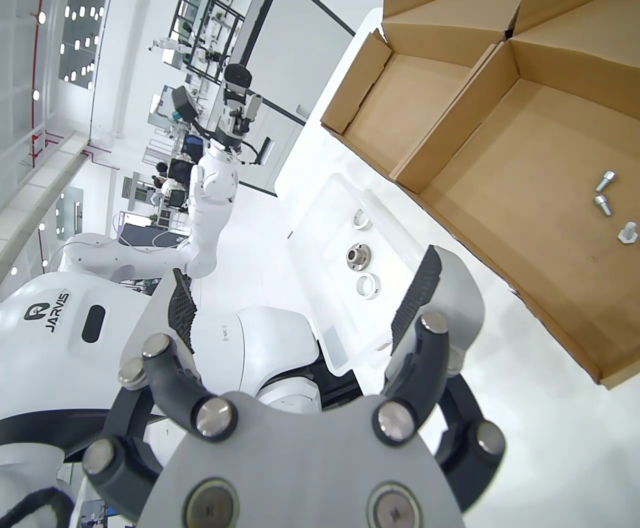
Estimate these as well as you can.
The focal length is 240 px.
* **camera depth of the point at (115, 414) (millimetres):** 68
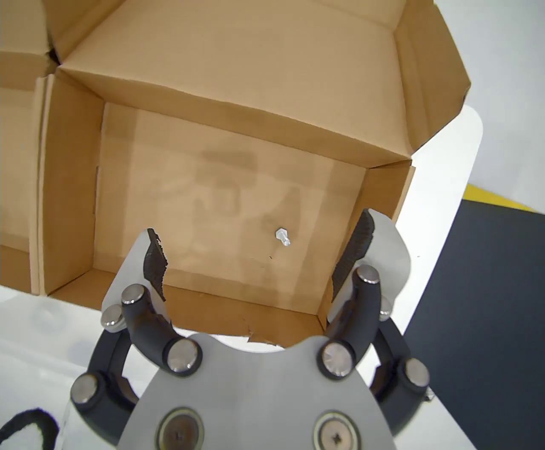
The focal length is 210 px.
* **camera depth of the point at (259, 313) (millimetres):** 252
